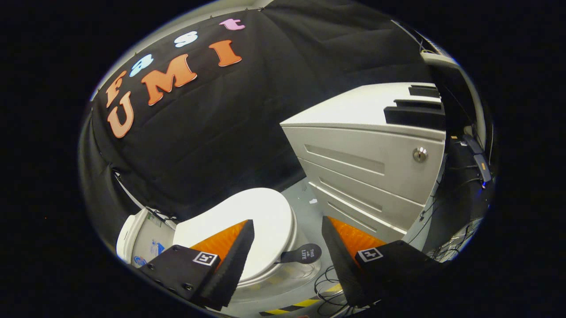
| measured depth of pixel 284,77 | 34.8 in. |
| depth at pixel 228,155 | 38.9 in. |
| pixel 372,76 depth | 30.7 in. |
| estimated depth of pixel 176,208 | 37.8 in. |
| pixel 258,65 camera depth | 30.5 in. |
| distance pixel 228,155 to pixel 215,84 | 23.4 in. |
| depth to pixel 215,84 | 28.7 in. |
